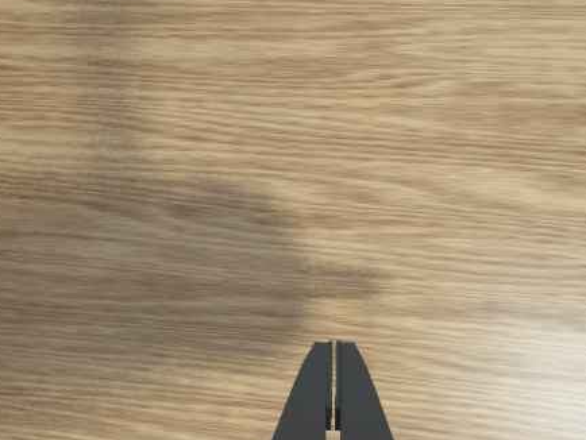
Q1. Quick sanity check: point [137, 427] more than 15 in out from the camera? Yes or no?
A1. No

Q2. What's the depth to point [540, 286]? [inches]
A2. 7.1 in

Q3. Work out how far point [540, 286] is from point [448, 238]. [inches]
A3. 1.6 in

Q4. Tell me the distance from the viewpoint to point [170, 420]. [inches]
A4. 8.3 in

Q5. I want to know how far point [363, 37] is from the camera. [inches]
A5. 7.6 in

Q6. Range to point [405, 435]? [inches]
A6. 7.5 in

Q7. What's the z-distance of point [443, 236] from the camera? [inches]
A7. 7.4 in

